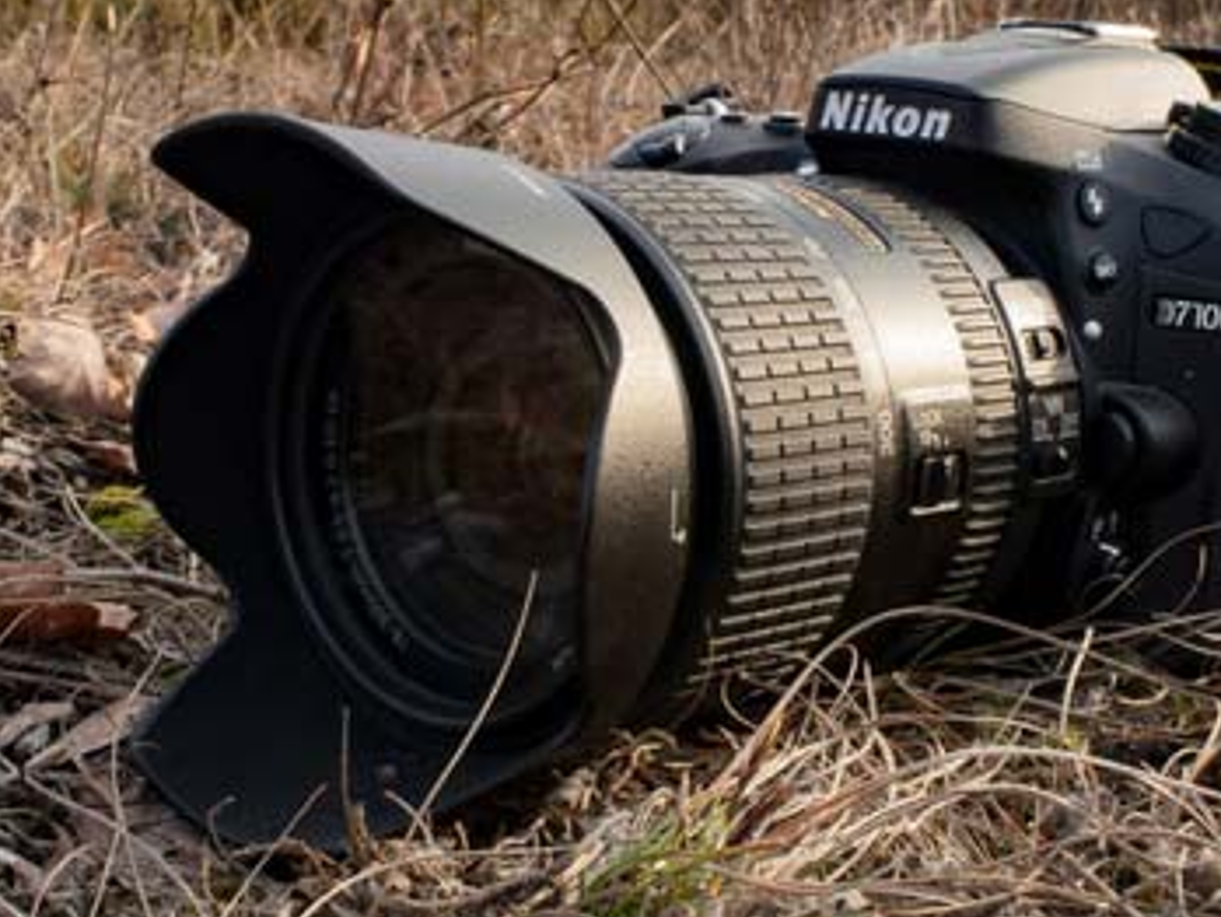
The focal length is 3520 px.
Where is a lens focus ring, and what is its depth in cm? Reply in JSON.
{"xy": [767, 418], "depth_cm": 52.6}
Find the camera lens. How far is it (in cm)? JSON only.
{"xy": [456, 463], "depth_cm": 57.2}
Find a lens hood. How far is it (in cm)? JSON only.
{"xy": [232, 484], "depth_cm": 58.7}
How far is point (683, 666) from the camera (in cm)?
53.3
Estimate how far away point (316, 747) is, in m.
0.57
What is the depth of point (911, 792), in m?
0.55
